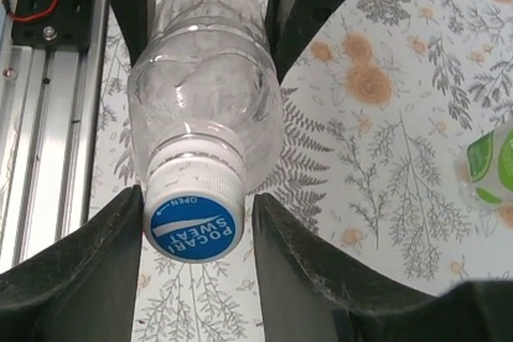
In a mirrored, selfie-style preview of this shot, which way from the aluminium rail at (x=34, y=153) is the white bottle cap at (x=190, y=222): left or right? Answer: left
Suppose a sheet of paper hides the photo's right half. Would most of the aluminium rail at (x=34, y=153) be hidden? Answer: no
